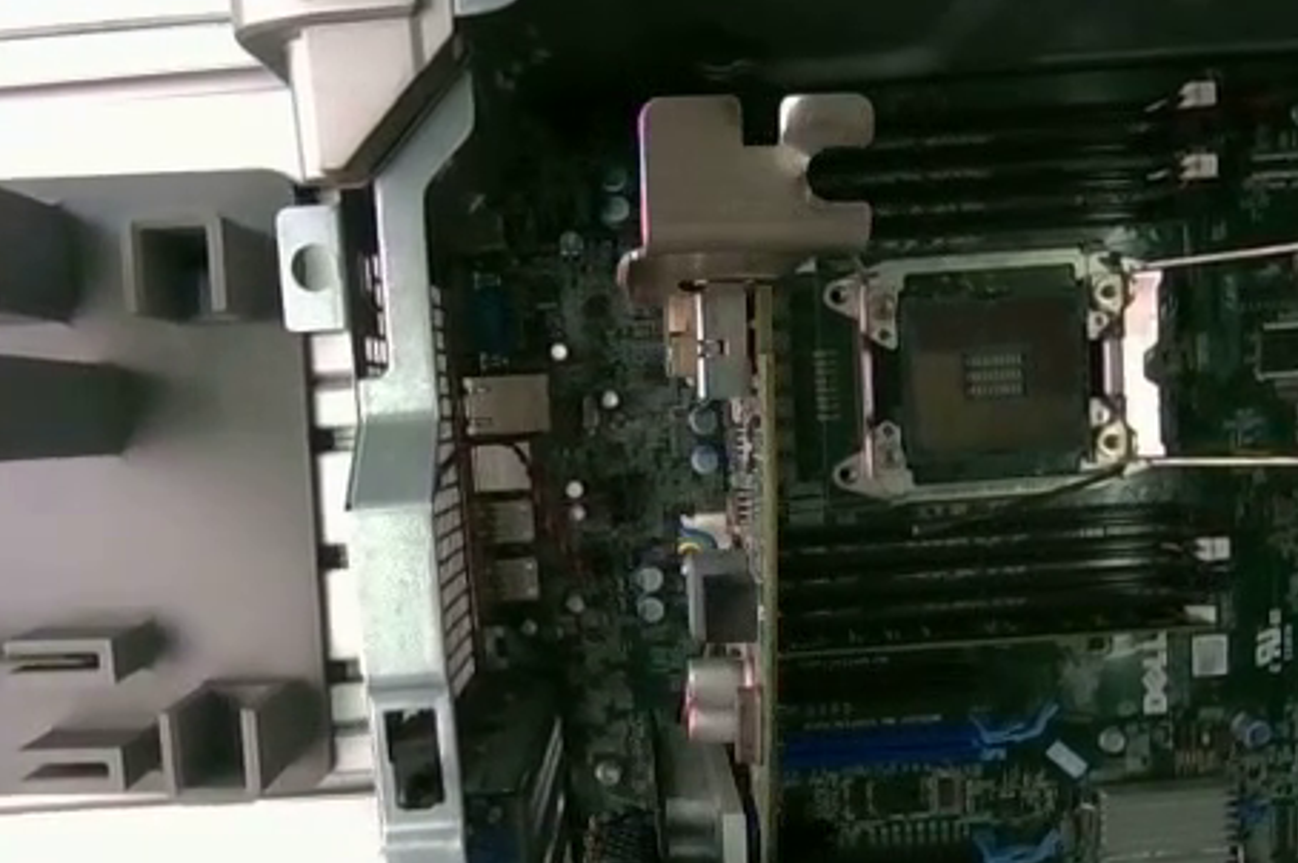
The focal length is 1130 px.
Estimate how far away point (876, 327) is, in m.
0.350
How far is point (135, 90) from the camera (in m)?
0.366
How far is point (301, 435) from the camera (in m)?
0.372
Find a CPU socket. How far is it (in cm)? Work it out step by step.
Pixel: (984, 344)
Edge pixels: (861, 382), (1112, 366)
Span in the image = √((1112 - 861)² + (382 - 366)²) = 252 px
Physical span ≈ 7.8 cm
Distance from the camera = focal length · physical span / span in the image = 1130 · 7.8 / 252 = 35.0 cm
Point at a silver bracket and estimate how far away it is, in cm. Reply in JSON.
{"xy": [730, 212], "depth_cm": 12.9}
